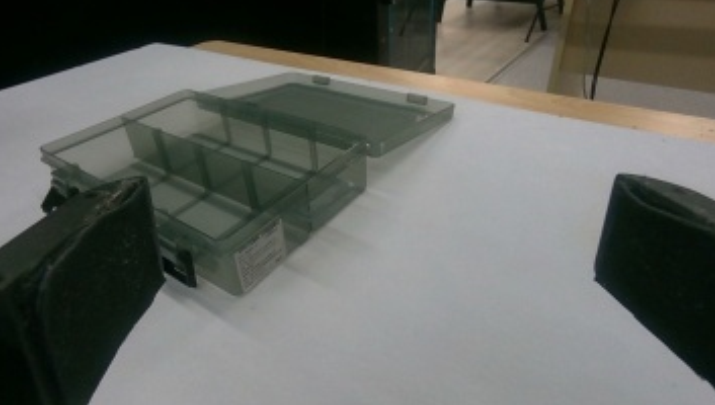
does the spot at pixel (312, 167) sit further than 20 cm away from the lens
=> Yes.
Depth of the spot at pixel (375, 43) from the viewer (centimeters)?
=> Approximately 164.4 cm.
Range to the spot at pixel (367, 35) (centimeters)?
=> I'd estimate 162.8 cm.
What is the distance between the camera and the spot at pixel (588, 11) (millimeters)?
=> About 1360 mm.
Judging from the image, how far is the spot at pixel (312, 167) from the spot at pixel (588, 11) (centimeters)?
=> My estimate is 138.6 cm.
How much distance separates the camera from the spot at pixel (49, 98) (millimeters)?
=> Approximately 513 mm.
